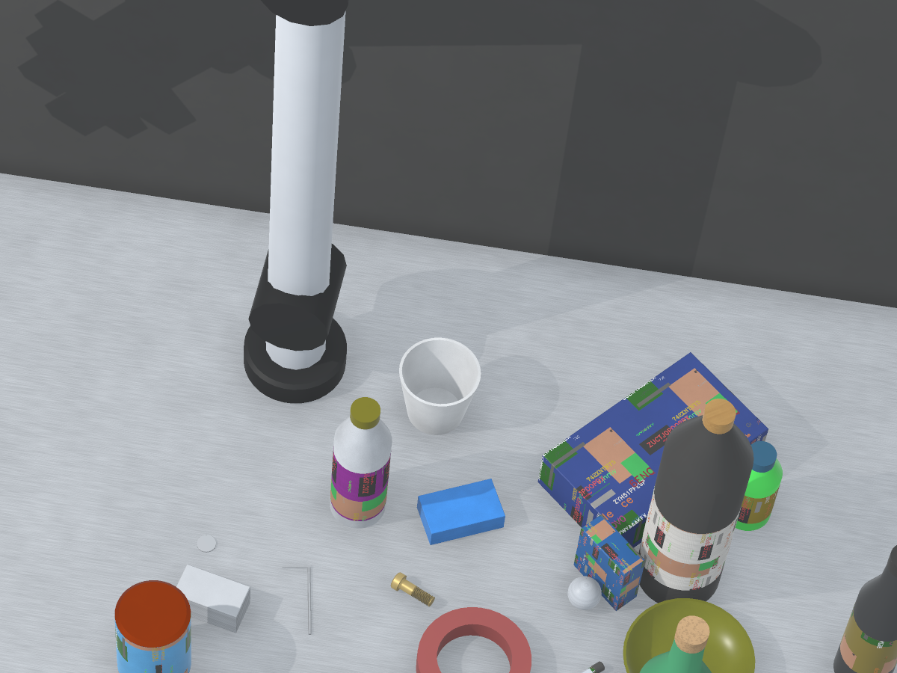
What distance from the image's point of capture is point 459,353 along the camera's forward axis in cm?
318.6

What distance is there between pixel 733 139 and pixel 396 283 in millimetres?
421

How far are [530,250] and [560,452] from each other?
297 millimetres

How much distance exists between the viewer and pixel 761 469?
10.124 ft

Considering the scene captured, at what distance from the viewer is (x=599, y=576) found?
121.69 inches

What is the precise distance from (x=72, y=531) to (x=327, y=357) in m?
0.33

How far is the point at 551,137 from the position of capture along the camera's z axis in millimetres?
3170

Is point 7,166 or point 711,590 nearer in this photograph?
point 711,590

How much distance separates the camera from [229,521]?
3.13 metres

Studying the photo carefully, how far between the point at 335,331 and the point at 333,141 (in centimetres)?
38.2

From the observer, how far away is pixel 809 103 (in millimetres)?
3067

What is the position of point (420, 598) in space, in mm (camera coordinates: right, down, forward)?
(-29, 267, 3083)

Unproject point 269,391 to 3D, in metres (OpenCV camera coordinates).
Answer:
(-0.190, 0.058, 3.204)

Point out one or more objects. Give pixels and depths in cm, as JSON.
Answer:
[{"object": "ball", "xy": [584, 593], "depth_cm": 307.5}, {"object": "bottle", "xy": [360, 466], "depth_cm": 303.3}]

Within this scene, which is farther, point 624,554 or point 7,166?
point 7,166

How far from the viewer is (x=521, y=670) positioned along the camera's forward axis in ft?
9.95

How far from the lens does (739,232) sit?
10.705ft
